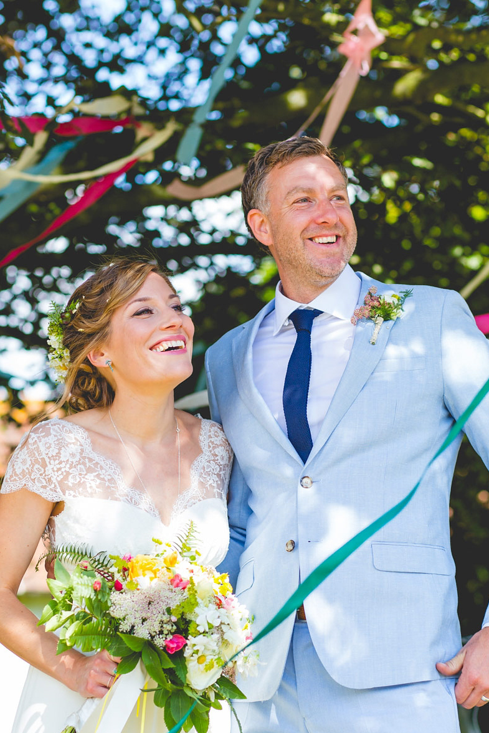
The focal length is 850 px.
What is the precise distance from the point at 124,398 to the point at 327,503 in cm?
81

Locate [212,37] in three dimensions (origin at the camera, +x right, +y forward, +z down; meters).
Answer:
(-0.17, 4.66, -1.78)

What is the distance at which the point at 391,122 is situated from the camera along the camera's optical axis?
486cm

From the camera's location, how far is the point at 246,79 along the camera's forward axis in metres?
4.72

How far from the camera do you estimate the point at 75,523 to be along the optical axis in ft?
7.91

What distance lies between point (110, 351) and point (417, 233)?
2490mm

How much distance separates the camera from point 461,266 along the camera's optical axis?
15.3 ft

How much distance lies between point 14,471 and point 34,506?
119 mm

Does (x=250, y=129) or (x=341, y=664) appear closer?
(x=341, y=664)

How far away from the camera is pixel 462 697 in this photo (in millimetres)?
2123

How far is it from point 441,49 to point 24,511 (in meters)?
3.63

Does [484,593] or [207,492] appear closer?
[207,492]

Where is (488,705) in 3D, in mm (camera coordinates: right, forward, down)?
(1428, 4916, 1985)

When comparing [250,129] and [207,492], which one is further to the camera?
[250,129]

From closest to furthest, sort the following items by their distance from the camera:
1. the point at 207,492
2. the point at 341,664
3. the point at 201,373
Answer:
the point at 341,664 < the point at 207,492 < the point at 201,373

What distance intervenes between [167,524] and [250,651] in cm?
53

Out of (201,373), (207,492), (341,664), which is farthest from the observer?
(201,373)

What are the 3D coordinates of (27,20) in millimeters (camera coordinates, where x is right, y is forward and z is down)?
(-1159, 4577, -1846)

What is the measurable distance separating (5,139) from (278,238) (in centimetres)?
230

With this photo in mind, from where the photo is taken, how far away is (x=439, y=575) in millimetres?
2243

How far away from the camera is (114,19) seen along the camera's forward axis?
4.59 metres

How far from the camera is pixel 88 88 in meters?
4.57

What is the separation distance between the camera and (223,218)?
184 inches
